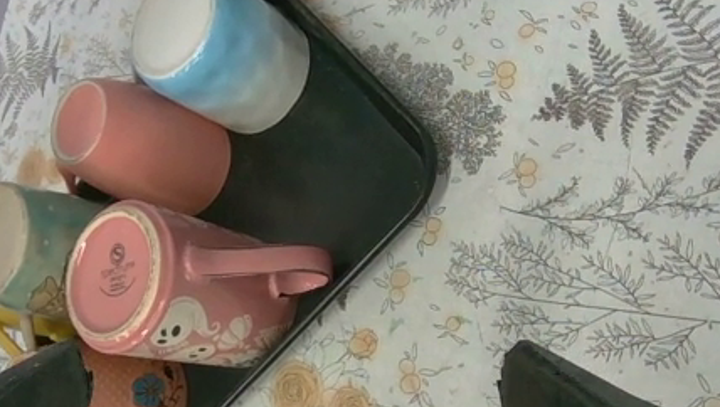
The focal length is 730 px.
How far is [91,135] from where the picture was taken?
444mm

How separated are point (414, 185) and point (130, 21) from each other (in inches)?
12.97

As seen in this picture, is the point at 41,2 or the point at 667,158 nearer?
the point at 667,158

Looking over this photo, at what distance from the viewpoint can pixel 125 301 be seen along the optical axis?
0.38 metres

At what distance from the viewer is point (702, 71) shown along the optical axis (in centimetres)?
37.3

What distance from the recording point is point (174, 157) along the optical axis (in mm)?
480

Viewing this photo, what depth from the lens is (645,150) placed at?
1.238 ft

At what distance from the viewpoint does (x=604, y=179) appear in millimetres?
383

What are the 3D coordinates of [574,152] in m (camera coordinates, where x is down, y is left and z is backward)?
(-0.026, -0.111, -0.395)

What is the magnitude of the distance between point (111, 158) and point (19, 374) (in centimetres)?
35.6

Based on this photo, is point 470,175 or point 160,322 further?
point 470,175

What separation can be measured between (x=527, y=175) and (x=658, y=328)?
0.341ft

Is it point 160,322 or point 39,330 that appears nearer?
point 160,322

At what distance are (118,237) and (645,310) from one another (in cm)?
27.4

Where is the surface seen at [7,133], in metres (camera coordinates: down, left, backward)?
(-0.068, 0.344, -0.687)

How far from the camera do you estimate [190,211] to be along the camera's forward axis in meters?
0.52

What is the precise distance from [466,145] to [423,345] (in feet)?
0.38

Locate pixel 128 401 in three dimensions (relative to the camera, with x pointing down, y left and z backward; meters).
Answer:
(0.127, 0.149, -0.447)

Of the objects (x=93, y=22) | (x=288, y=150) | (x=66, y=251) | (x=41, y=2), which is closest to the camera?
(x=66, y=251)

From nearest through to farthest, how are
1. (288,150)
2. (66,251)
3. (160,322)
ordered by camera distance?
(160,322) < (66,251) < (288,150)

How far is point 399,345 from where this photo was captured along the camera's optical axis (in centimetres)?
41.8

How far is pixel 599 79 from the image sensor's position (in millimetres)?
398

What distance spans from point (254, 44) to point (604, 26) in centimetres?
20.0
